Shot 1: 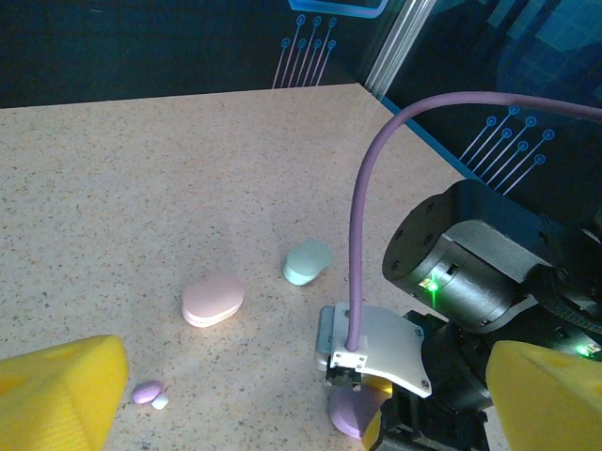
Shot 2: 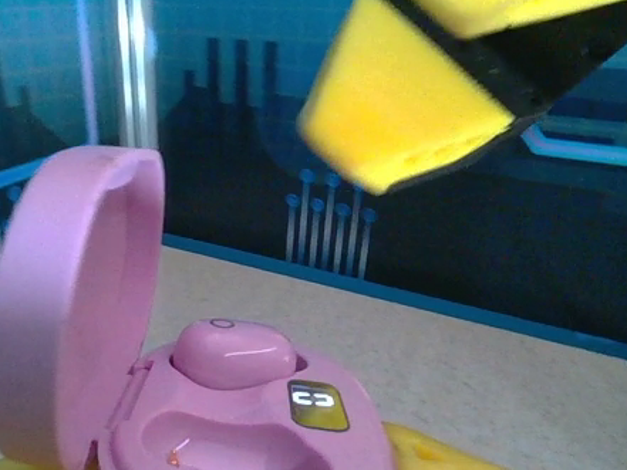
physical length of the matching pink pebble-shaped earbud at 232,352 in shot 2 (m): 0.021
